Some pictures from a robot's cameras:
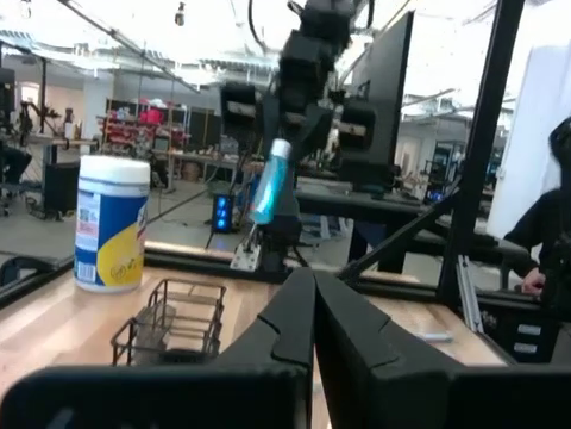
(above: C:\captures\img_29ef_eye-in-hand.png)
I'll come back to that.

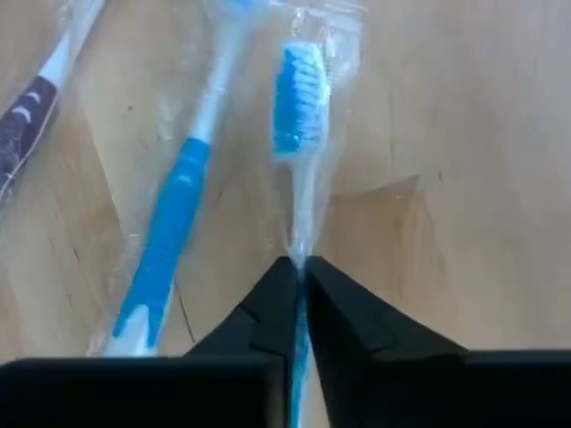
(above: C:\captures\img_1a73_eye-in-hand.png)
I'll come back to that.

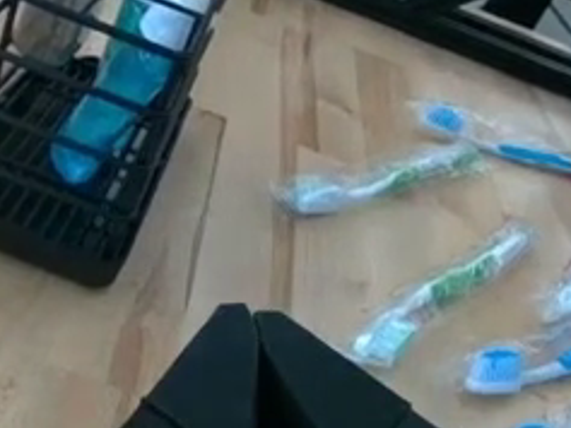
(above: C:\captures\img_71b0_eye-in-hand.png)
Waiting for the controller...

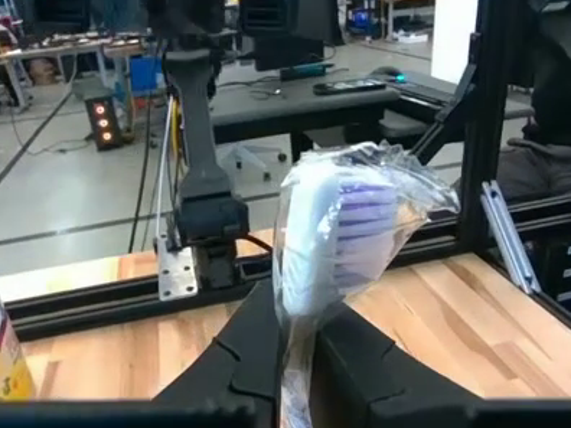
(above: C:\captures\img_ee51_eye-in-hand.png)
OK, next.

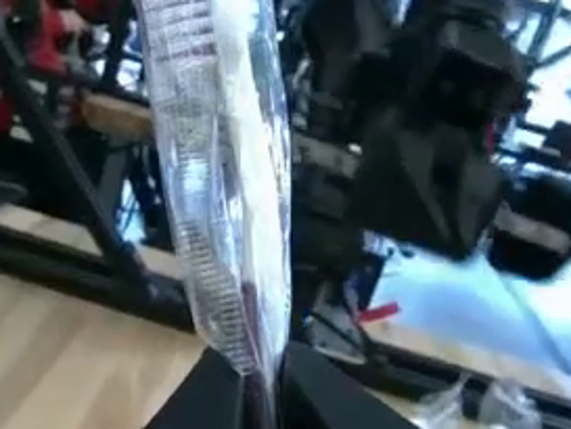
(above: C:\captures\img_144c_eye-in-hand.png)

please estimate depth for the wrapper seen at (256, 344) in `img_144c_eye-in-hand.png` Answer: 0.096 m
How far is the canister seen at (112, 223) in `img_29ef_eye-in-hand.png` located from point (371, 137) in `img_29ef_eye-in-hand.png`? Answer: 0.309 m
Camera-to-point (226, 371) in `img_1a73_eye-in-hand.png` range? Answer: 0.034 m
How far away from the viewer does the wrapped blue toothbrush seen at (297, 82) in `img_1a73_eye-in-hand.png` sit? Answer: 0.104 m
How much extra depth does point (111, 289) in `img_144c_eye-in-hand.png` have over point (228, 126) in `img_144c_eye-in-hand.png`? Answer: 0.538 m
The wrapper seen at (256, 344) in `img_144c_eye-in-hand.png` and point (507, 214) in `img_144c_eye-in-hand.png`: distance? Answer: 0.332 m
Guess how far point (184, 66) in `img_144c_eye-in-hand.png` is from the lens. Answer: 0.104 m
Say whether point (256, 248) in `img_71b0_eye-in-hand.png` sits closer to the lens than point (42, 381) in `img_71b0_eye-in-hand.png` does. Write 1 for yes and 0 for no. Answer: 0
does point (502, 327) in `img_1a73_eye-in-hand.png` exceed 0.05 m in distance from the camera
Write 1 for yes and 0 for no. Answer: 1
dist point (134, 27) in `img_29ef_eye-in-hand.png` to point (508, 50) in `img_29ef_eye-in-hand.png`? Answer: 4.199 m
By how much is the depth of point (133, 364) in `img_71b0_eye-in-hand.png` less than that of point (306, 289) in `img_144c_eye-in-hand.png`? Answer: 0.378 m
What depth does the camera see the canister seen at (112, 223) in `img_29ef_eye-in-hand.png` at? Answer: 0.377 m
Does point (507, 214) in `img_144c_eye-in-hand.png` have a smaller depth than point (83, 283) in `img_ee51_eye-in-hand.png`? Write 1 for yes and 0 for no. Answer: 1
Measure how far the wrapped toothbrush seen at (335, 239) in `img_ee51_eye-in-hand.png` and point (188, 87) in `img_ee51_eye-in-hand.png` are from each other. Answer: 0.587 m
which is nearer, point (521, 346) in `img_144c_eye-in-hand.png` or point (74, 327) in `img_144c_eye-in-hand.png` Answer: point (74, 327) in `img_144c_eye-in-hand.png`
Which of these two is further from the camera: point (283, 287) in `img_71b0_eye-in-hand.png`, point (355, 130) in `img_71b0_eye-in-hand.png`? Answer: point (355, 130) in `img_71b0_eye-in-hand.png`
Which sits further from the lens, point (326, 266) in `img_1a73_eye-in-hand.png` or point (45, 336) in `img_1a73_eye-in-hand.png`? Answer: point (45, 336) in `img_1a73_eye-in-hand.png`
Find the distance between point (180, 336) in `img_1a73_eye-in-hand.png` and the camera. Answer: 0.117 m
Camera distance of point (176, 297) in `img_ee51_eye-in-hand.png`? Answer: 0.641 m
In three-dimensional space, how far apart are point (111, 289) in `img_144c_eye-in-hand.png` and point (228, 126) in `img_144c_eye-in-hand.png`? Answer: 0.567 m
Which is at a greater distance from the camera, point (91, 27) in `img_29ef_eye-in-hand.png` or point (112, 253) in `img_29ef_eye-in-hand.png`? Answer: point (91, 27) in `img_29ef_eye-in-hand.png`
